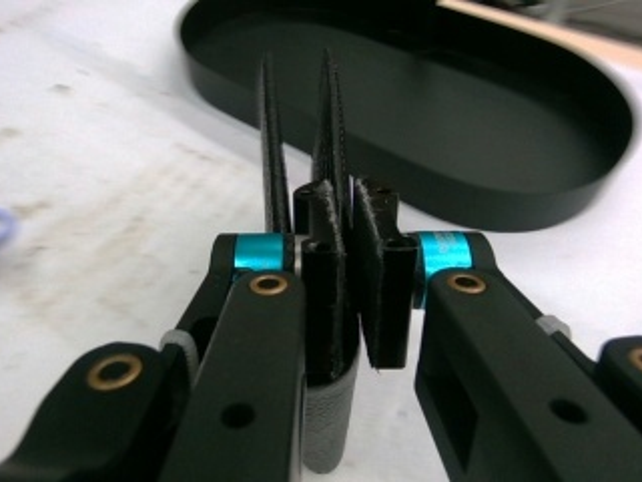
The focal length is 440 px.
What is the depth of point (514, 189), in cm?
23.9
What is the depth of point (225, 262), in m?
0.09
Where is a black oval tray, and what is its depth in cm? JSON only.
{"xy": [488, 119], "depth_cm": 27.6}
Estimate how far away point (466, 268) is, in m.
0.08
